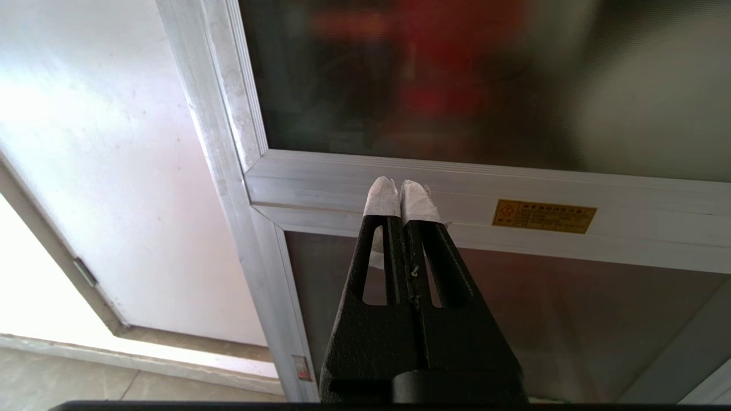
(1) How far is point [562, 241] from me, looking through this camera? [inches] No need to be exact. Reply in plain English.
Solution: Roughly 14 in from the viewpoint.
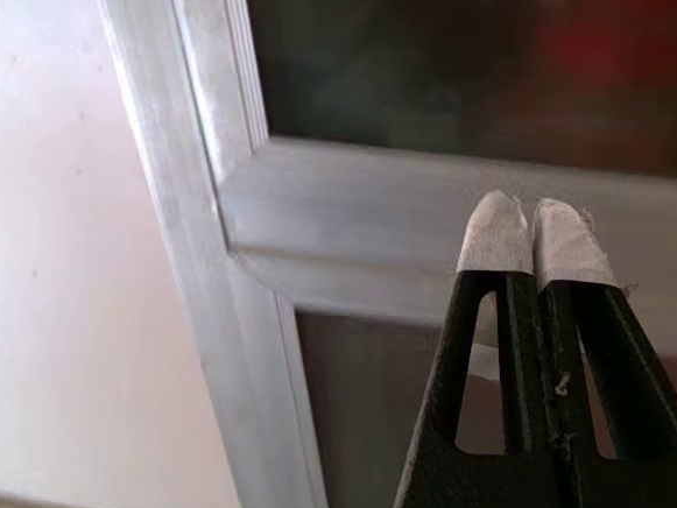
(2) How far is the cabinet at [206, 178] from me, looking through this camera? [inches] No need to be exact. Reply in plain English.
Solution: Roughly 16 in from the viewpoint.
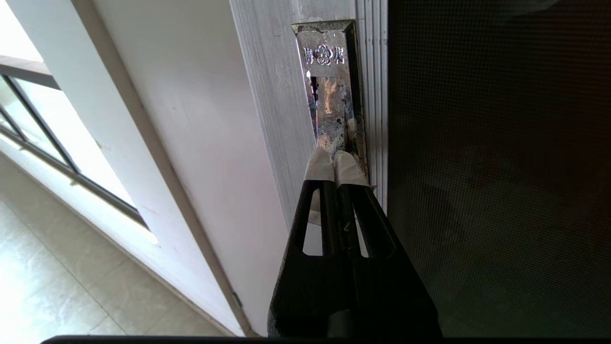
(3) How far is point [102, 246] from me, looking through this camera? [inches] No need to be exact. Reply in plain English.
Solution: Roughly 87 in from the viewpoint.
